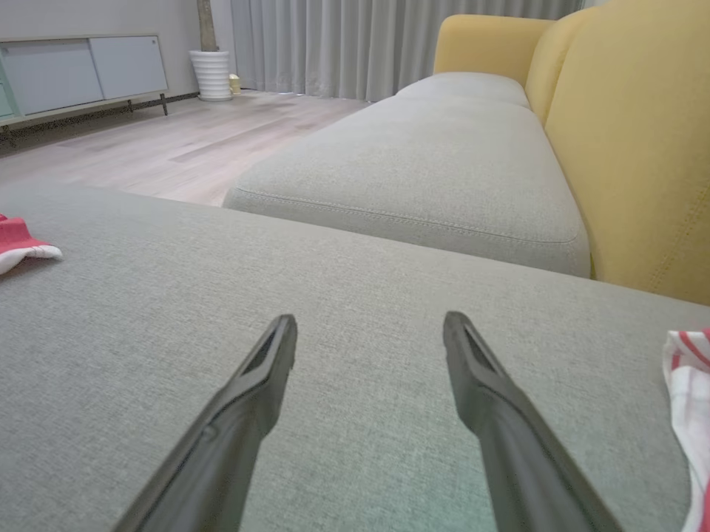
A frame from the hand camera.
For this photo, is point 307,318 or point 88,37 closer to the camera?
Should be point 307,318.
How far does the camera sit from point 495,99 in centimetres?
Roughly 141.9 centimeters.
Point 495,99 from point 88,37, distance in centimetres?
About 220.0 centimeters apart.
